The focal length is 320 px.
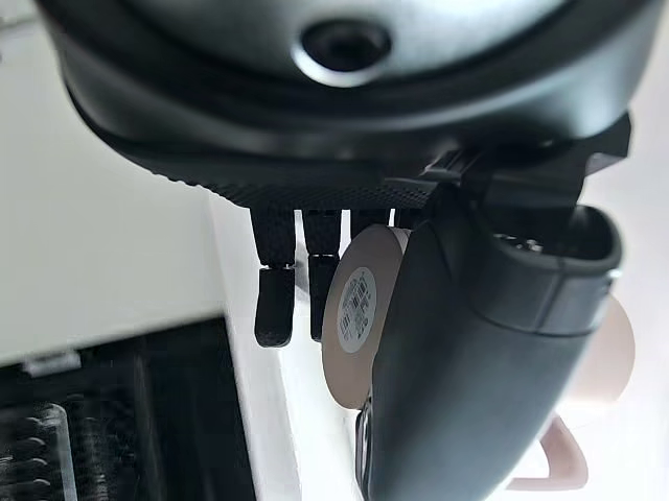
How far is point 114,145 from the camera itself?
6.2cm

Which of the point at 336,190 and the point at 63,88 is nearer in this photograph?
the point at 336,190

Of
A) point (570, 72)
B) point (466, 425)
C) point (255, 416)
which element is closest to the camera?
point (570, 72)

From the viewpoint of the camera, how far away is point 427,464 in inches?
2.91

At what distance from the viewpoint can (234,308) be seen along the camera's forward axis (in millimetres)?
303

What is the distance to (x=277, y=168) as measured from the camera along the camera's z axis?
63 mm

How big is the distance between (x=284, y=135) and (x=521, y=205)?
0.04 meters

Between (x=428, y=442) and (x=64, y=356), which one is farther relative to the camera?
(x=64, y=356)

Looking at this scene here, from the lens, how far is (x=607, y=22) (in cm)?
4.1

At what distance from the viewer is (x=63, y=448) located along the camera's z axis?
0.30m

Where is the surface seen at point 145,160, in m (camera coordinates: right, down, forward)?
(-0.041, -0.021, 0.063)

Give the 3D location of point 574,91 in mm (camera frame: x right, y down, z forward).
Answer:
(35, -27, 49)

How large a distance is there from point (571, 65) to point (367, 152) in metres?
0.03

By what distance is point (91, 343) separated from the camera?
312mm

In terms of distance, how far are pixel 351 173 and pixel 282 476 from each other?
1.001 feet

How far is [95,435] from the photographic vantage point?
0.30m

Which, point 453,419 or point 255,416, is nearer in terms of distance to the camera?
point 453,419

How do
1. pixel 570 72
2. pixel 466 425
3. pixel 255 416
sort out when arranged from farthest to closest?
pixel 255 416, pixel 466 425, pixel 570 72

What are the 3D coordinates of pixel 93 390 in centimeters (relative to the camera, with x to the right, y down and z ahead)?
(-25.0, 12.5, 30.8)

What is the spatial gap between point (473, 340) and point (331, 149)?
0.04 meters

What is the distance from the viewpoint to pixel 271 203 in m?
0.10

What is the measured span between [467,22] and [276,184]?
4.5 cm
